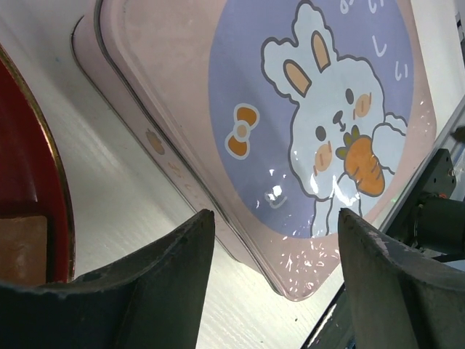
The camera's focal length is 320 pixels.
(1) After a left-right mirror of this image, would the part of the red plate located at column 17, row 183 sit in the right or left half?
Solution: Right
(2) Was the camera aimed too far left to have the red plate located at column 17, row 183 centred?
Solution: No
